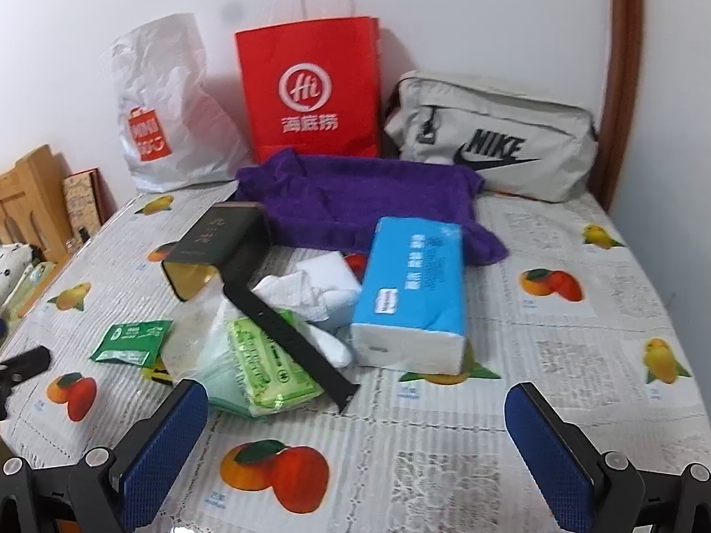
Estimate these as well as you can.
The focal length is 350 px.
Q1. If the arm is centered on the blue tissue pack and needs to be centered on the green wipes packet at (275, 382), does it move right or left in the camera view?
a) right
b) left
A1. b) left

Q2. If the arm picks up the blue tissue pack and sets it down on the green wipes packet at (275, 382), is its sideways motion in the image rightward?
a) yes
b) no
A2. b) no

